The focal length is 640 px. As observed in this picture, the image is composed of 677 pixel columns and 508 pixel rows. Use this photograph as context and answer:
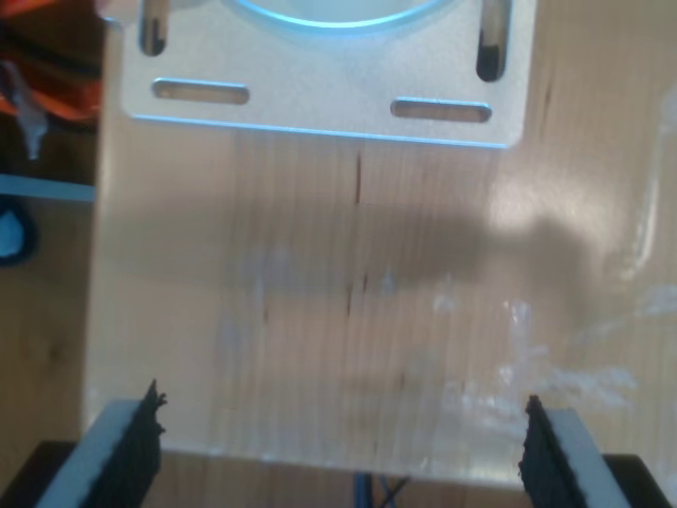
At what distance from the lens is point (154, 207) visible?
20.8 cm

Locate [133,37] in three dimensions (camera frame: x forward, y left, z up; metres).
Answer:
(0.199, 0.065, 0.066)

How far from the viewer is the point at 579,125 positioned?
203mm

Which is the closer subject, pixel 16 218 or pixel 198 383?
pixel 198 383

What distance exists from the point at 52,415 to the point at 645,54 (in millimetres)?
1084

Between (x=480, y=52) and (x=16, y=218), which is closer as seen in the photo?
(x=480, y=52)

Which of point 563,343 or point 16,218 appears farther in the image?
point 16,218

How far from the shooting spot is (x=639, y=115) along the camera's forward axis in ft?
0.67

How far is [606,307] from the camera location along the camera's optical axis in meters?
0.21

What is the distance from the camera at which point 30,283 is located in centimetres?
105.7

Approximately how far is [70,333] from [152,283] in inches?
36.91

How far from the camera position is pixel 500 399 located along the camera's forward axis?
20.8cm

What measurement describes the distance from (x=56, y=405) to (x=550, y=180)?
1047 mm

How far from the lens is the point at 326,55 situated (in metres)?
0.20

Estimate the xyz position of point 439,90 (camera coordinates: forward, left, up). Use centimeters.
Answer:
(19.9, -2.9, 5.0)

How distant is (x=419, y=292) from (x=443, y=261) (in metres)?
0.01

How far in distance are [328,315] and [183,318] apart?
0.155 feet

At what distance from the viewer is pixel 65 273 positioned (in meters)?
1.05

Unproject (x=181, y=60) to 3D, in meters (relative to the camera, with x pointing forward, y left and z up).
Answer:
(0.200, 0.051, 0.059)

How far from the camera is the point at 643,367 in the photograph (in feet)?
0.68
